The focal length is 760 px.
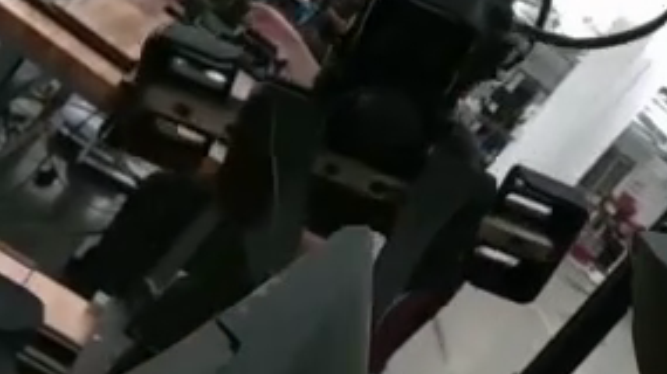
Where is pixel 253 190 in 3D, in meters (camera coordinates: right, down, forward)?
(-0.031, 0.001, 0.318)

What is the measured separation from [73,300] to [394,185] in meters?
0.761

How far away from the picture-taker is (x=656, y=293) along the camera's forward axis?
88 millimetres

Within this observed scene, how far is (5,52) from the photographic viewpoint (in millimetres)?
1792

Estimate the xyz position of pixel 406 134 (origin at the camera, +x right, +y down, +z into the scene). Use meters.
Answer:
(0.030, -0.022, 0.308)

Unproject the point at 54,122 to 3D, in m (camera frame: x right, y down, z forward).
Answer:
(-0.999, -0.241, 2.924)

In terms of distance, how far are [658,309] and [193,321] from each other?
0.771 m

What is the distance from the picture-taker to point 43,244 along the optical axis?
255.7cm

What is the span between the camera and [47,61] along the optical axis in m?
1.771

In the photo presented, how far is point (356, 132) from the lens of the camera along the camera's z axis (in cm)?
30.9

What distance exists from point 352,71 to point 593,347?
63.6cm

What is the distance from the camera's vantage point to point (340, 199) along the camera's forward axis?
31.2 centimetres

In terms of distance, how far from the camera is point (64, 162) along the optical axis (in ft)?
9.433

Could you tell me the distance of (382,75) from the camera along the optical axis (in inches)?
12.21

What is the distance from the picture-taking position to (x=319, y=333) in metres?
0.079
